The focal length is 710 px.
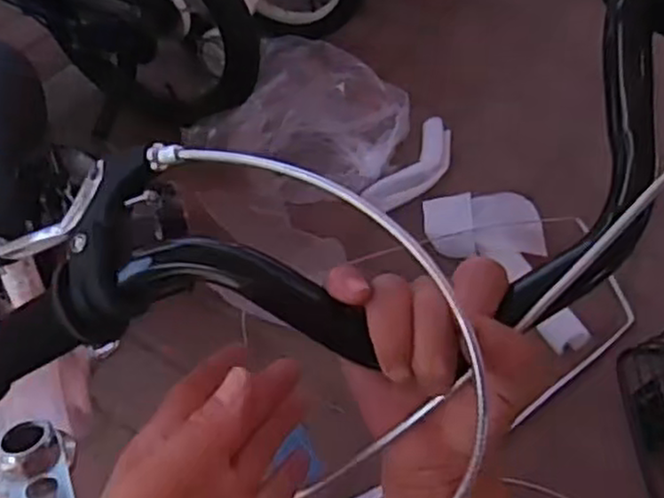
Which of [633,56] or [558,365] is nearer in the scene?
[633,56]

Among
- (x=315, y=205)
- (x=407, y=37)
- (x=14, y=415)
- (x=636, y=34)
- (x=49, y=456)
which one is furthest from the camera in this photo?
(x=407, y=37)

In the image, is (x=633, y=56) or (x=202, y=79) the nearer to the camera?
(x=633, y=56)

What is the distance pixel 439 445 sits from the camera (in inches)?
13.05

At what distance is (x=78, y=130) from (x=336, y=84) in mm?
462

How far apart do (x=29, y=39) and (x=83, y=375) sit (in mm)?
751

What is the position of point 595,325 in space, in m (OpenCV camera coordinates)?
(0.393, 0.112, 1.055)

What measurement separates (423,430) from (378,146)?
95.0 centimetres

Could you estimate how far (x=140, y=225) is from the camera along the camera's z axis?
1.065 meters

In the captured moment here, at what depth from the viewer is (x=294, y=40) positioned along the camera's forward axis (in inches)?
52.62

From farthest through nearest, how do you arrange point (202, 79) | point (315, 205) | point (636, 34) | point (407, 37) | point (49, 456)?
point (407, 37) > point (202, 79) > point (315, 205) > point (49, 456) > point (636, 34)

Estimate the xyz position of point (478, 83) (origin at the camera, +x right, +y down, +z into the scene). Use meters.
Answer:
(0.289, -0.327, 1.364)

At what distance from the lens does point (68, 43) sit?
1.158m

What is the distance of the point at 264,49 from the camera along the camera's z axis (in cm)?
131.8

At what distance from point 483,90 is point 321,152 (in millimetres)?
364

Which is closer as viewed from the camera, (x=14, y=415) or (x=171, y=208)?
(x=14, y=415)

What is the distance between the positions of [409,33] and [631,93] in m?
1.191

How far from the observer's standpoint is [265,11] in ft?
4.538

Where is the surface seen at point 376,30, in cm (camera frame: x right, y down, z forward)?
(9.5, -46.4, 147.1)

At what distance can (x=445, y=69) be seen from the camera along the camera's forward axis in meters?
1.391

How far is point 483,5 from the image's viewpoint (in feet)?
4.597

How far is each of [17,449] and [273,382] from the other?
150mm

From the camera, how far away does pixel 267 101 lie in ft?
4.052
